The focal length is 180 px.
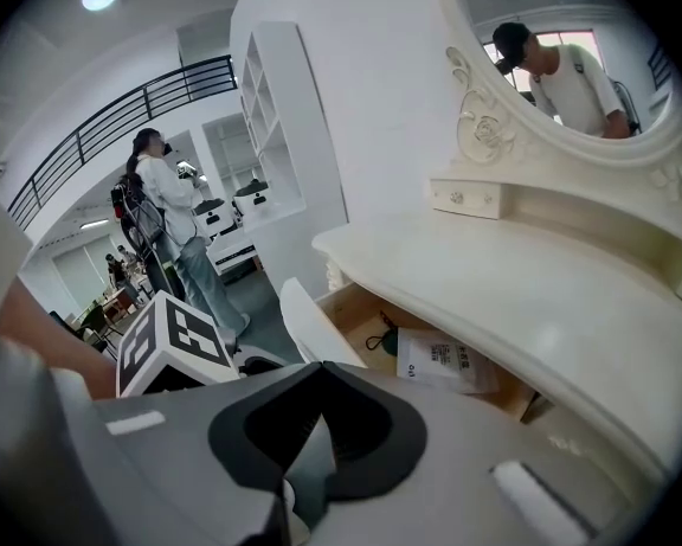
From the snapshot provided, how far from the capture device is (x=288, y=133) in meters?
0.736

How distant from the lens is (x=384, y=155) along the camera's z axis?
62.0 centimetres

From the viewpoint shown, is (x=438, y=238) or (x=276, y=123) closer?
(x=438, y=238)

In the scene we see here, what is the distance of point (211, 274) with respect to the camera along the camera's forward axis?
3.116 feet

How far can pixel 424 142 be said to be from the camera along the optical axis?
455 millimetres

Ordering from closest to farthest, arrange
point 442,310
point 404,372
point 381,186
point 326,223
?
point 442,310 < point 404,372 < point 381,186 < point 326,223

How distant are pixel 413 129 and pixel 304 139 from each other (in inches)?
22.81

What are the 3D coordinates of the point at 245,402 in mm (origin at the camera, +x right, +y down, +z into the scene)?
(-34, 47, 51)

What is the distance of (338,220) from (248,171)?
12.246 ft

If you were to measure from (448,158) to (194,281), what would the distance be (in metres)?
1.395

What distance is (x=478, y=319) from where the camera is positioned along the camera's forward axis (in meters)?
0.142

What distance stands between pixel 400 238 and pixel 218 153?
4708 millimetres

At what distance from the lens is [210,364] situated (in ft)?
0.286

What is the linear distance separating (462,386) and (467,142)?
516mm

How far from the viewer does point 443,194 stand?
14.61 inches

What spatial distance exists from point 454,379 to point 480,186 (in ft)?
1.140

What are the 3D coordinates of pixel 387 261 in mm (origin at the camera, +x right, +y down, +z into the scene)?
(70, -18, 265)

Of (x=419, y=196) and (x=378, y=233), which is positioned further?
(x=419, y=196)

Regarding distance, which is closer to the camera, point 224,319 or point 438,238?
point 438,238

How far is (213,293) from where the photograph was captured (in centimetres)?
97.9

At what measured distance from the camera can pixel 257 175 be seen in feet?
11.697

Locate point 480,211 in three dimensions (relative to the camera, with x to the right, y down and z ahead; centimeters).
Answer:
(29.2, -12.8, 31.6)

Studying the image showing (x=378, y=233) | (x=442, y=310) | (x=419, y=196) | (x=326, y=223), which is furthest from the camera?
(x=326, y=223)
